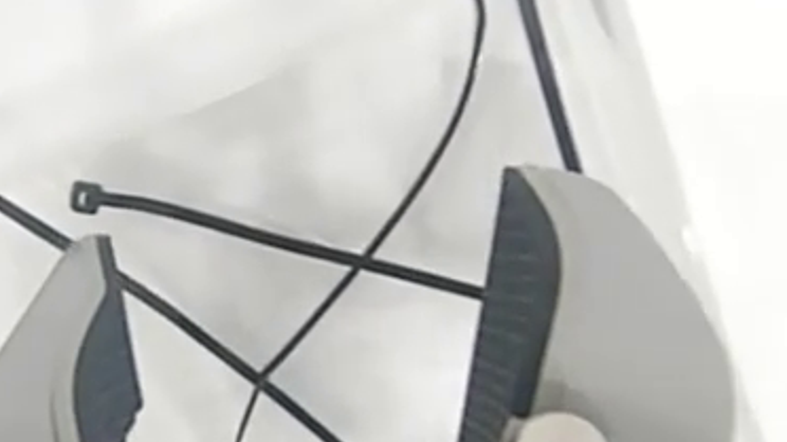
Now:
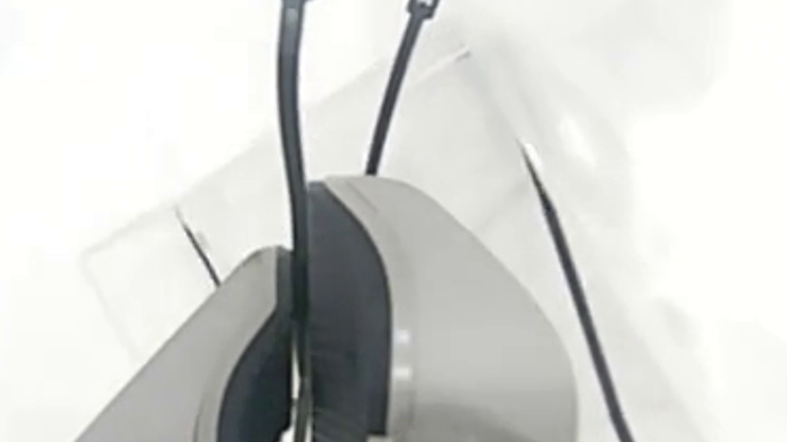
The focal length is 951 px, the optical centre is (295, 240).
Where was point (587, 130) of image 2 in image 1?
out of view
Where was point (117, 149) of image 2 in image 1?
out of view
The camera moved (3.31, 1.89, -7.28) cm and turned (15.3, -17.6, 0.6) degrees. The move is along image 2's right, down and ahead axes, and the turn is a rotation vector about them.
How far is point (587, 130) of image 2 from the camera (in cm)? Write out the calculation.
Match in image 1: out of view, so can't triangulate
Depth by eye ≈ 18.9 cm
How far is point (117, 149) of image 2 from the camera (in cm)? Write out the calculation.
Match in image 1: out of view, so can't triangulate
Depth by eye ≈ 22.9 cm
